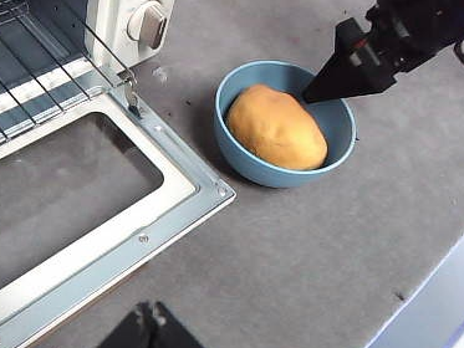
1. the bowl, width
Roughly is fine.
12 centimeters
2. Ignore everything else; how wide is the tan potato? Roughly is fine.
6 centimeters
3. What would the tan potato measure tip to tip? Roughly is fine.
9 centimeters
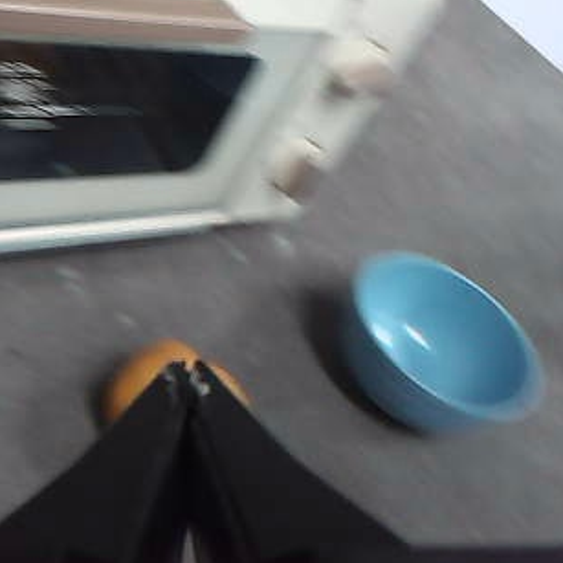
4. the blue bowl, width
Roughly is fine.
12 centimeters
